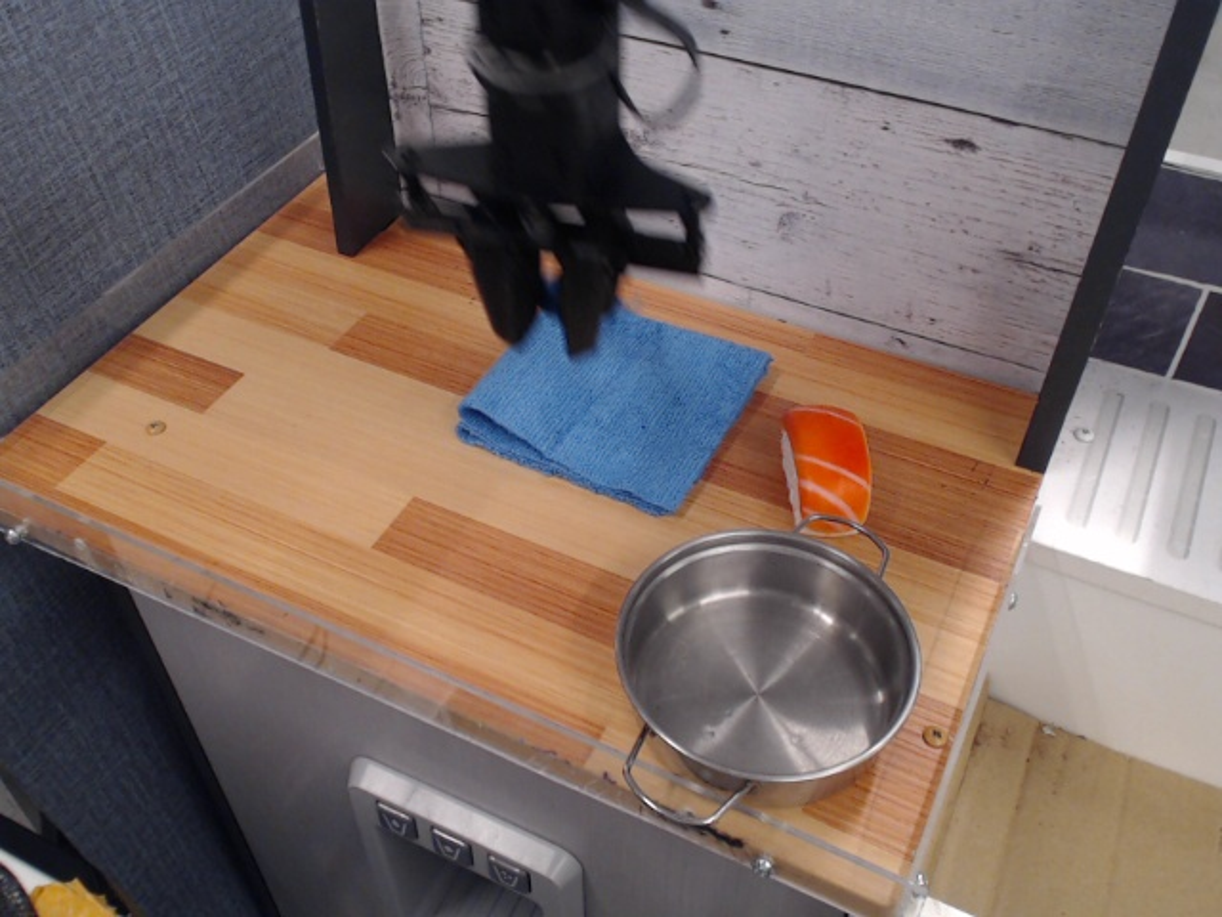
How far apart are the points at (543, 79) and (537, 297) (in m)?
0.108
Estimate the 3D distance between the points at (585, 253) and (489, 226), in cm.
3.3
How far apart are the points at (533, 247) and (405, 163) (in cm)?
4.8
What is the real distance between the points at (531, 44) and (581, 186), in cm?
4.7
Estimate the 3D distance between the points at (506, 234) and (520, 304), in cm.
3.1
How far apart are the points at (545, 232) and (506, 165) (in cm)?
3.0
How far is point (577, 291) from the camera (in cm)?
37.4
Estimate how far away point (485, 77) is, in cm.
32.1
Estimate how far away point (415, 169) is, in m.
0.367
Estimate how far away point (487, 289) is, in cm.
38.6
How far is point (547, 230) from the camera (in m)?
0.374
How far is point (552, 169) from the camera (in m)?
0.345
